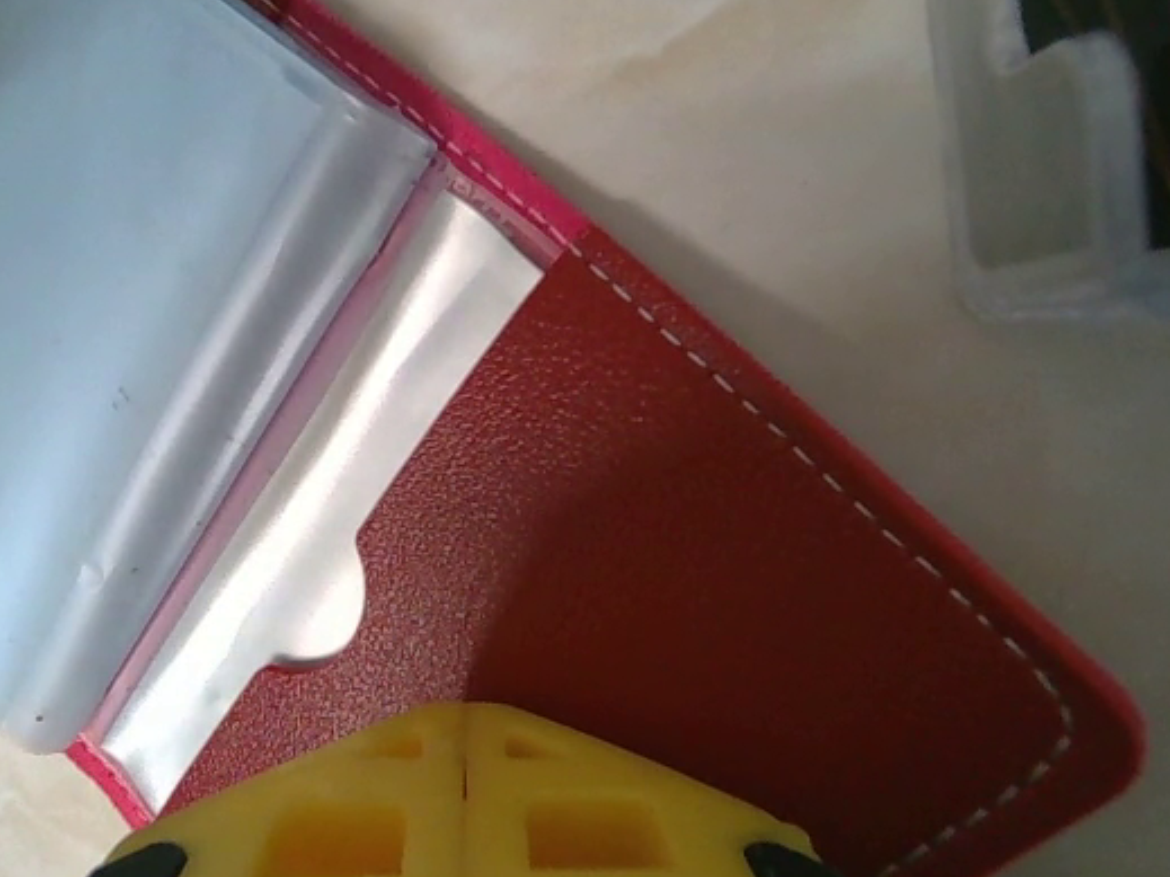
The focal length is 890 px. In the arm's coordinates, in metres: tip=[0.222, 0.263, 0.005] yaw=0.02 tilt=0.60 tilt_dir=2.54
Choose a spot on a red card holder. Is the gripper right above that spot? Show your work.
Red card holder: at (627, 546)
Going straight down, the gripper lands at: (470, 746)
Error right in the image ~ 0.017 m
Error up in the image ~ 0.024 m
Image right, in the arm's axes = (cos(yaw), sin(yaw)) = (cos(0.02), sin(0.02)) = (1.000, 0.020)
Image up, in the arm's axes = (-sin(yaw), cos(yaw)) = (-0.020, 1.000)
Move = error right * image right + error up * image up = 0.017 * (1.000, 0.020) + 0.024 * (-0.020, 1.000) = (0.017, 0.024) m
Target = tip + move = (0.222, 0.263) + (0.017, 0.024) = (0.239, 0.287) m
Distance to move = sqrt(0.017**2 + 0.024**2) = 0.029 m
Lined up (within 0.02 m)? 0.029 >= 0.02, so no
